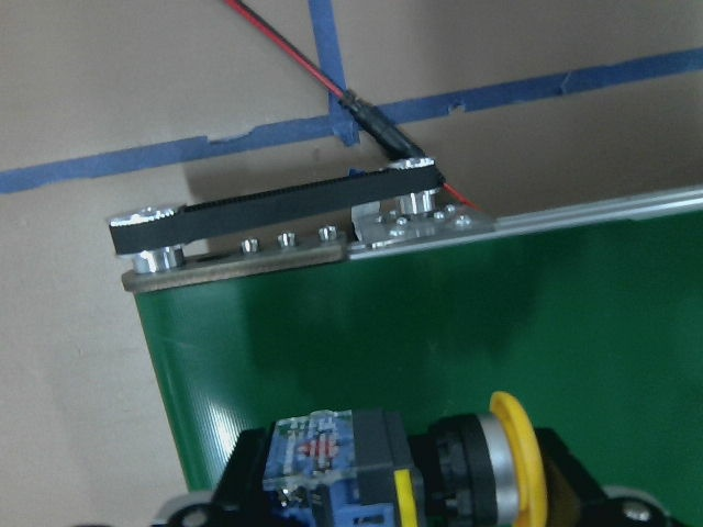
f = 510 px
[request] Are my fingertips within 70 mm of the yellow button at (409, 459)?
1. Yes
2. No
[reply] 1
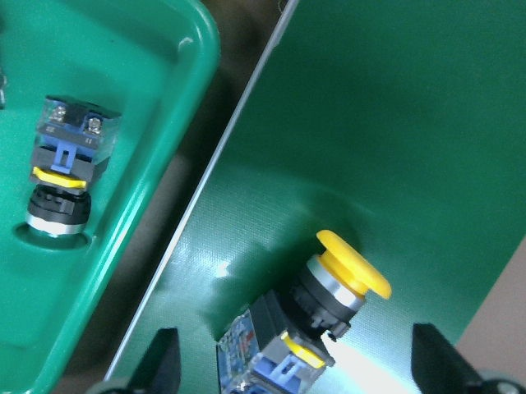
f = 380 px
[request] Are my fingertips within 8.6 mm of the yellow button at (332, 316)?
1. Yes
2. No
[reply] 2
